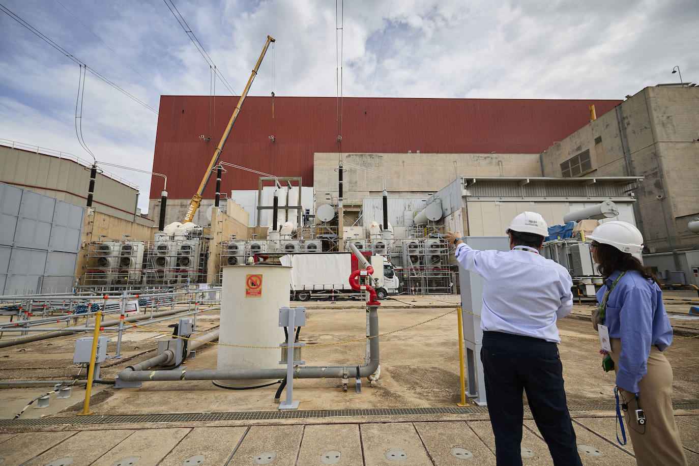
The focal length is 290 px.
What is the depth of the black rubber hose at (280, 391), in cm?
371.7
